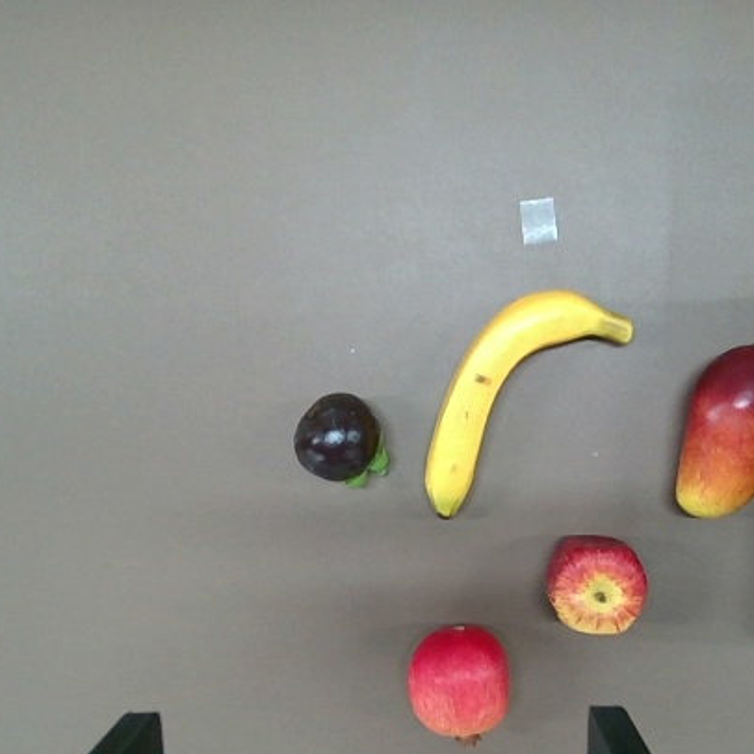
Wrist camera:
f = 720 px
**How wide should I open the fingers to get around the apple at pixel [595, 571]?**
roughly 6.6 cm

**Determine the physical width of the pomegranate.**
roughly 6.9 cm

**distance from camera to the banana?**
roughly 48.5 cm

